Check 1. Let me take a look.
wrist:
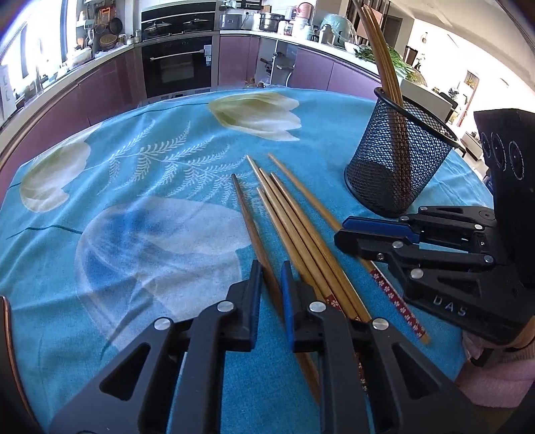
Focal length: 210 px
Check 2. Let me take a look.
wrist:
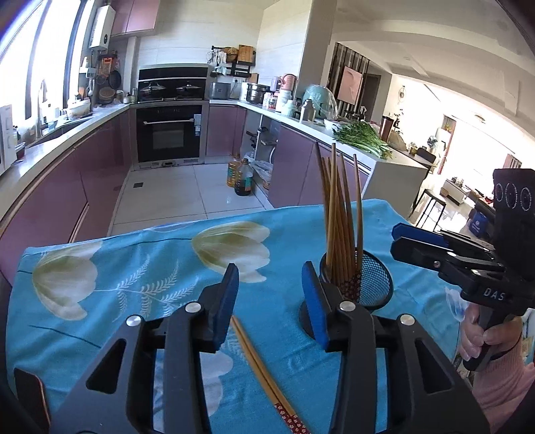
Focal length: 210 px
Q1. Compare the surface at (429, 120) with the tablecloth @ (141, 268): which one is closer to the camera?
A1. tablecloth @ (141, 268)

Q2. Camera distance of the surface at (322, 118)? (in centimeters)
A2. 158.5

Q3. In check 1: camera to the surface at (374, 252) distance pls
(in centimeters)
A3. 11.6

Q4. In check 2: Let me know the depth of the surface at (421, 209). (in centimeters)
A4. 255.9

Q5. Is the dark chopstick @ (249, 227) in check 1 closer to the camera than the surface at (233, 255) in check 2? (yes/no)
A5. yes

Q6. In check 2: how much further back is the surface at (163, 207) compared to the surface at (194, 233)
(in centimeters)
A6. 123.0

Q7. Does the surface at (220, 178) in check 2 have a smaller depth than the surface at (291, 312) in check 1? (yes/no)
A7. no

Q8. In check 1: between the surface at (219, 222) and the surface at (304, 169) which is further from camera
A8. surface at (304, 169)

